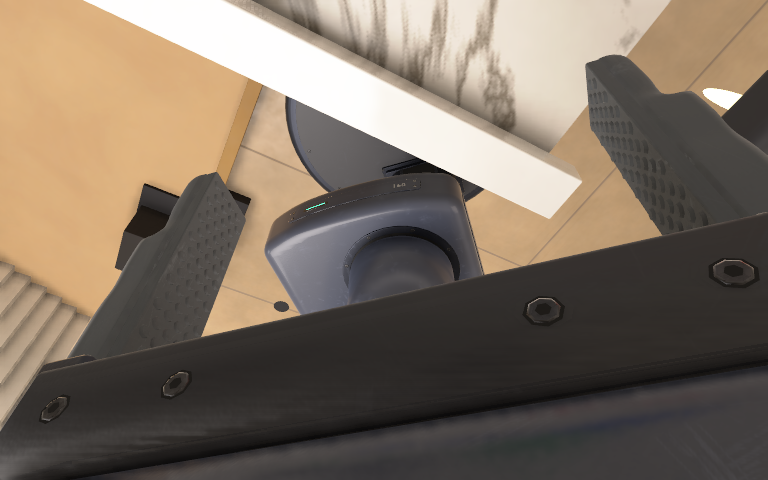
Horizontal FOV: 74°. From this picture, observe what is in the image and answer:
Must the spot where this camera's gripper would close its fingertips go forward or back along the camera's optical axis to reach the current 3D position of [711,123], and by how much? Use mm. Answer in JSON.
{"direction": "back", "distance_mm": 55}

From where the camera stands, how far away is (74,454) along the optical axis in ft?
0.220

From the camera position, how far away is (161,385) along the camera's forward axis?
2.84 inches

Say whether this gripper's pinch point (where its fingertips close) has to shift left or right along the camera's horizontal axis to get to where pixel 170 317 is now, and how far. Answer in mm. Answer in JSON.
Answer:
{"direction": "left", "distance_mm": 54}

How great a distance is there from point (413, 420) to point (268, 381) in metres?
0.020

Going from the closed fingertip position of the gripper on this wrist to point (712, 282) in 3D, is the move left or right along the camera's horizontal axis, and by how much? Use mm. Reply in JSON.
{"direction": "right", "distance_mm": 33}

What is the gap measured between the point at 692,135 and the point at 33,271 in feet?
7.249

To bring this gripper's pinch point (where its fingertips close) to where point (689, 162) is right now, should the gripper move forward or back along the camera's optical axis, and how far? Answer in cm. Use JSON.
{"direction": "back", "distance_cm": 6.1}

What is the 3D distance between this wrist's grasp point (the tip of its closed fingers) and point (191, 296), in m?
0.071

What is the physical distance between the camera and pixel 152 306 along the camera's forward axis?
0.379ft

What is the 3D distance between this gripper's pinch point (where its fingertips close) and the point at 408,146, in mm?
310

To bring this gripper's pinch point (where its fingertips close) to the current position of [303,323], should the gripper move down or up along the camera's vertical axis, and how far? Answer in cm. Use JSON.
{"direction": "down", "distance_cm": 3.9}

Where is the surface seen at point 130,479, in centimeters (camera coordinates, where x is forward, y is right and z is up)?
(6.1, -3.0, -2.9)

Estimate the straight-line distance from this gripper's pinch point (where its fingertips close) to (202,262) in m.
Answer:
0.064

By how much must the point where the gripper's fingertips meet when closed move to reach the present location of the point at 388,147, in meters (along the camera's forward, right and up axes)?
(1.120, 0.007, 0.204)

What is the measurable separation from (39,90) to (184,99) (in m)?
0.404

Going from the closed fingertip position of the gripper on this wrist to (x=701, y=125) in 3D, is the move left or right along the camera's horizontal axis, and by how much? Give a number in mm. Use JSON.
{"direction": "right", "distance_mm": 58}

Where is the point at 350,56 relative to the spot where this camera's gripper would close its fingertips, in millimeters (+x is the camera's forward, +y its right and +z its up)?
(271, -32, 125)

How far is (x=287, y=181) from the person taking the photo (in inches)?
64.48

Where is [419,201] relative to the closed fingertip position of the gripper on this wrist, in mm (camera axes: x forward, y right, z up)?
(496, 41, 22)
